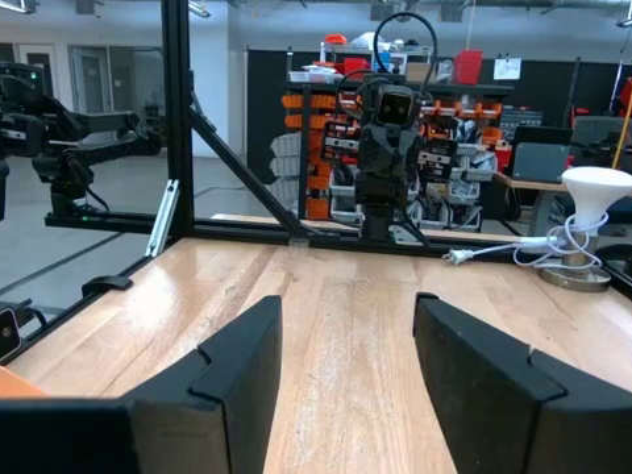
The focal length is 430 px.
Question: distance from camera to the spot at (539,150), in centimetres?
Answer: 215.2

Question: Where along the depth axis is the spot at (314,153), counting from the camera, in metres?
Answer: 2.649

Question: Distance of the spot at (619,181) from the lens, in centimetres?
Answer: 61.3

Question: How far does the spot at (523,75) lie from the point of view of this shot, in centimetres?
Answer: 421.3

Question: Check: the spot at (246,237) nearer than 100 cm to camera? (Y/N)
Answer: Y

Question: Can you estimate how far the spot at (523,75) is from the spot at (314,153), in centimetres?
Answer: 278.9

